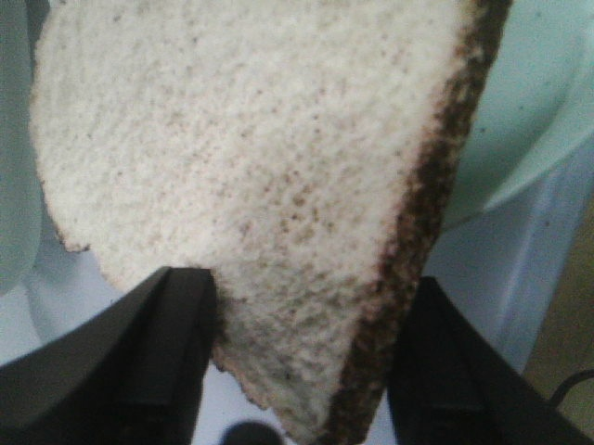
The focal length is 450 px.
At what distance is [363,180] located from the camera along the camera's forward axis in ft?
0.307

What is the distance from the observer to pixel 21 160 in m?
0.190

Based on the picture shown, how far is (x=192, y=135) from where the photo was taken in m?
0.122

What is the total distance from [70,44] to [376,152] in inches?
4.18

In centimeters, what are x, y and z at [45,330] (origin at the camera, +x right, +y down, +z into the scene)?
(-15.9, 8.1, 29.0)

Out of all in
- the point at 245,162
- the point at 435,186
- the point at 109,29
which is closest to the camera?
the point at 435,186

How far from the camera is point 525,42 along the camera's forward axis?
0.098 meters

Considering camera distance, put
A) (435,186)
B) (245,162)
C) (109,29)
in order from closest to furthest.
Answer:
1. (435,186)
2. (245,162)
3. (109,29)

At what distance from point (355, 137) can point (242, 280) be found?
1.79 inches

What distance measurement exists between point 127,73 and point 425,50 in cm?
8.8

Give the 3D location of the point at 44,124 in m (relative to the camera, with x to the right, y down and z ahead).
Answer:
(-0.083, -0.025, 0.151)

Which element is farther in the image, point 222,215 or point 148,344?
point 222,215

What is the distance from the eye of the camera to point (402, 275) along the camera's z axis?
0.092 m

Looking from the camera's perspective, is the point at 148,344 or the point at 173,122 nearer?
the point at 148,344

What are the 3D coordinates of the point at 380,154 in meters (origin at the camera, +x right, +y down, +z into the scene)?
(0.017, -0.010, 0.091)

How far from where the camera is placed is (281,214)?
0.106 meters

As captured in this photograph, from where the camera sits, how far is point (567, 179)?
0.105m

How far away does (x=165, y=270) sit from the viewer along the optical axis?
0.110m

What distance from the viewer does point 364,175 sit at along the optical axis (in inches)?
3.68

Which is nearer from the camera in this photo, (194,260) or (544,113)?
(544,113)

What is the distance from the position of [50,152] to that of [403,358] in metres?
0.129

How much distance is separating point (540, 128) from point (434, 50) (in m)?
0.028

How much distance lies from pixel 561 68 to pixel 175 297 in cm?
9.5
